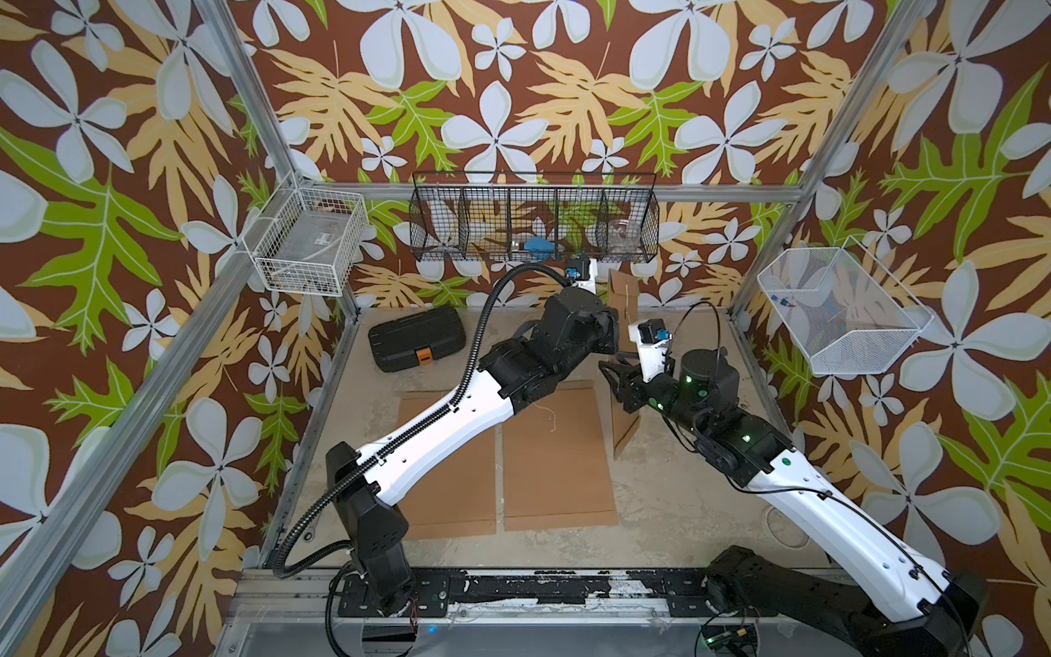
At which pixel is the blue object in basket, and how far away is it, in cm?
(540, 249), 95.3 cm
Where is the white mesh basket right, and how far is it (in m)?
(835, 300), 0.868 m
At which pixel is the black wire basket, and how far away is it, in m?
(519, 218), 0.989 m
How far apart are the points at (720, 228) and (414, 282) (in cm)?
86.7
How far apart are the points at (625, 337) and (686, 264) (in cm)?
64.9
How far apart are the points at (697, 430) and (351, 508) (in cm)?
44.5
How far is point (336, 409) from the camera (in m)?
1.03
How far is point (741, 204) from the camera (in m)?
1.00
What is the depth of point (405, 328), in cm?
110.3
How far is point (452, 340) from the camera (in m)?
1.09
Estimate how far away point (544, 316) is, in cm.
49.8
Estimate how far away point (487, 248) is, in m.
1.11
